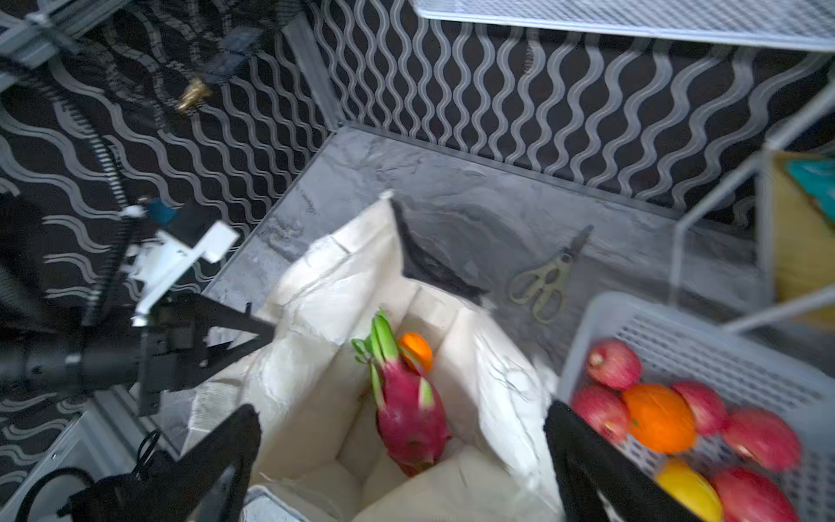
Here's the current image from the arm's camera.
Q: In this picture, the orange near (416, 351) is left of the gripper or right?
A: right
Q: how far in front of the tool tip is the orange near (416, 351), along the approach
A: about 25.8 centimeters
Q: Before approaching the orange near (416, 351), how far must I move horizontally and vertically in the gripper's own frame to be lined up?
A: right by 2.2 centimeters; down by 22.3 centimeters
